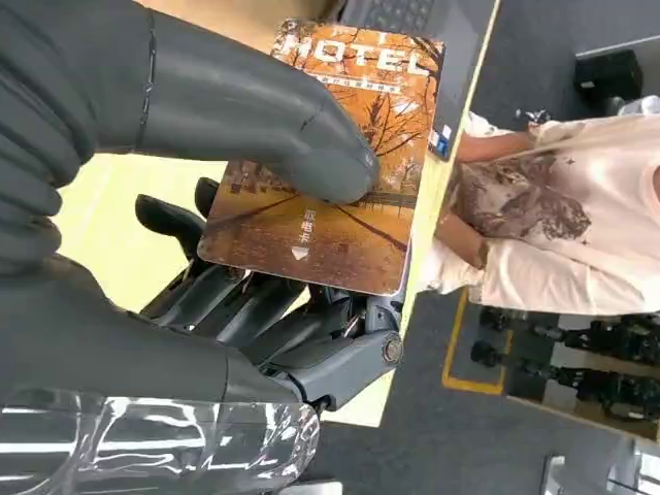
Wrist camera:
Prompt: What's the z-distance of the spot at column 590, row 409 from the camera? In centimetres, please.
Response: 179.5

Prompt: What's the z-distance of the spot at column 566, row 275 from the camera? In centimetres, please.
Response: 75.7

Prompt: What's the z-distance of the spot at column 572, row 161 from the camera? In centimetres, please.
Response: 78.4

Prompt: What's the z-distance of the spot at column 452, row 123 from the camera? In centimetres, please.
Response: 60.1

Prompt: What's the z-distance of the spot at column 563, row 173 from the camera? In centimetres, please.
Response: 78.7

